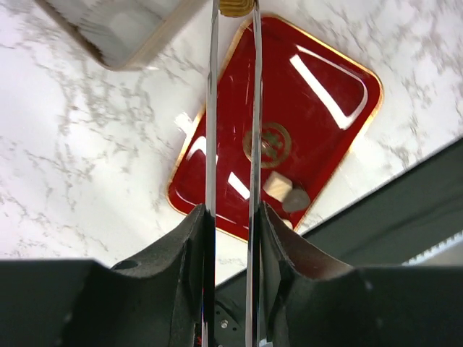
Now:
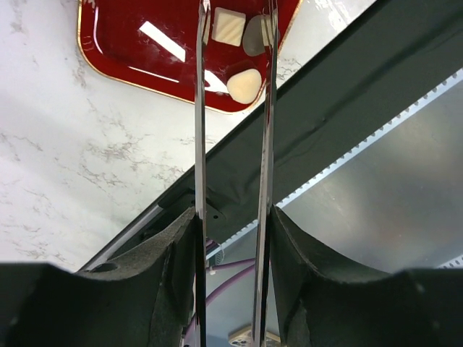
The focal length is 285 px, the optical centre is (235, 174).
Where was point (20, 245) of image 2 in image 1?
hidden
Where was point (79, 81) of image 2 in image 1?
[154, 207]
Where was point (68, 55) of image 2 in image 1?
[153, 190]
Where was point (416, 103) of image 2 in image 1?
[415, 259]
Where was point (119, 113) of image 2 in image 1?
hidden
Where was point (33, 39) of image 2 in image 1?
[133, 178]
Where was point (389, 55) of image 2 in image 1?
[392, 221]
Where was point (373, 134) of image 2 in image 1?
hidden
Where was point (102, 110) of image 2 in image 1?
[164, 229]
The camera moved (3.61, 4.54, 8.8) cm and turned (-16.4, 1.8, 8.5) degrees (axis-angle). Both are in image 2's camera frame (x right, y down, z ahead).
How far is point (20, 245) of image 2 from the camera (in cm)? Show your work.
Match in image 1: hidden, so can't triangulate
Estimated depth ≈ 39.9 cm
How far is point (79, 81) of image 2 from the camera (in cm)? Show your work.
Match in image 1: (154, 207)
Lens distortion: small
With the camera's turn undone = (154, 207) rotated by (16.4, -1.8, -8.5) degrees = (144, 138)
Shift in x = 144 - 79 = 65 px
Pixels from centre = 144 - 235 = -91 px
Depth = (focal length × move right - pixels from centre × move ahead) / shift = (285 × 3.61 - (-91) × 8.8) / 65 = (1028.85 - (-800.8)) / 65 = 1829.65 / 65 = 28.1 cm
